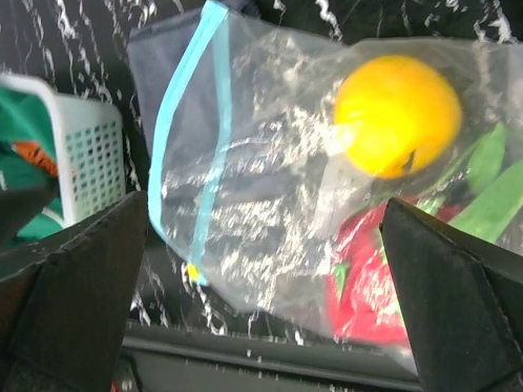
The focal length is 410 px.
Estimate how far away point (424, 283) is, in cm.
10.8
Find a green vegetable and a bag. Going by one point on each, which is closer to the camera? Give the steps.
Green vegetable: pixel (488, 214), depth: about 21.6 cm
Bag: pixel (456, 126), depth: about 24.8 cm
Depths: 21.6 < 24.8
Answer: green vegetable
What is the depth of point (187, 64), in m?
0.290
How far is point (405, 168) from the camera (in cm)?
25.8
